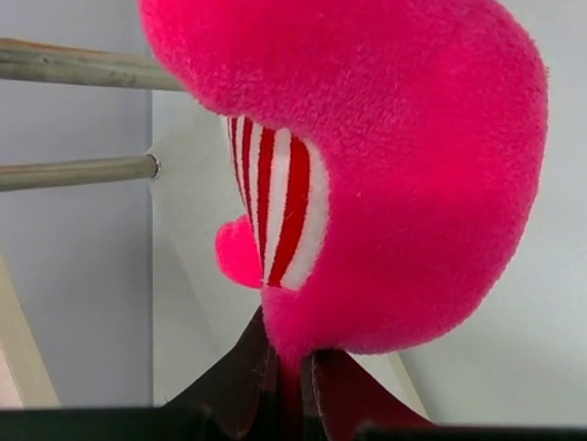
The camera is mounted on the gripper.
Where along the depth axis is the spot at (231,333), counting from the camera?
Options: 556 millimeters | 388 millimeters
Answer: 556 millimeters
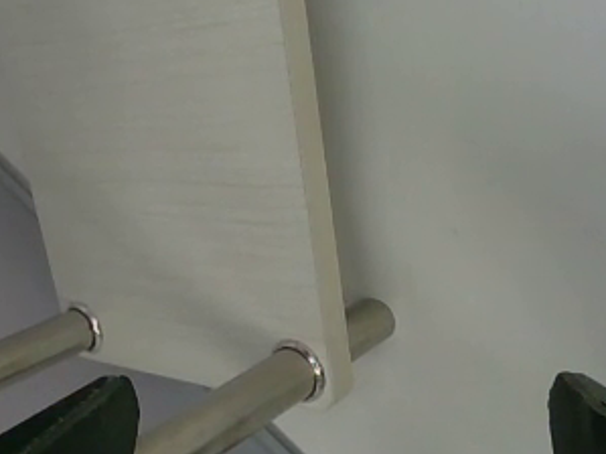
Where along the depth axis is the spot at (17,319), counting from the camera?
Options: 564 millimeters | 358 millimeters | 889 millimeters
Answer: 564 millimeters
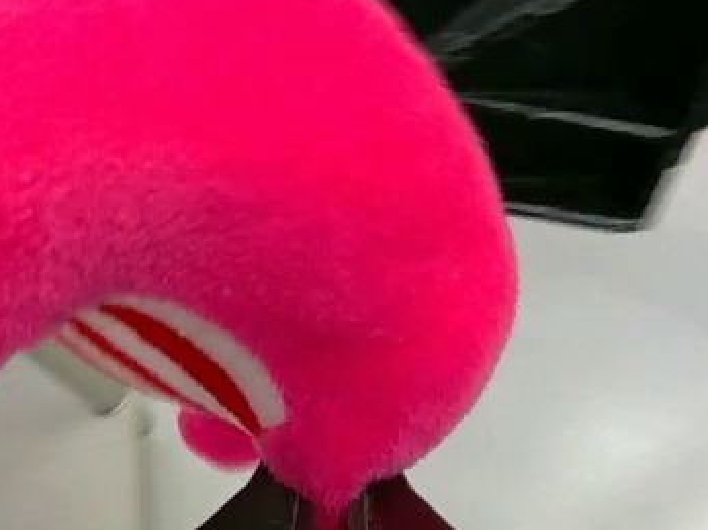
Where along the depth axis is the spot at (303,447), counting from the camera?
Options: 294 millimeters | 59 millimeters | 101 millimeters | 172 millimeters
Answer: 101 millimeters
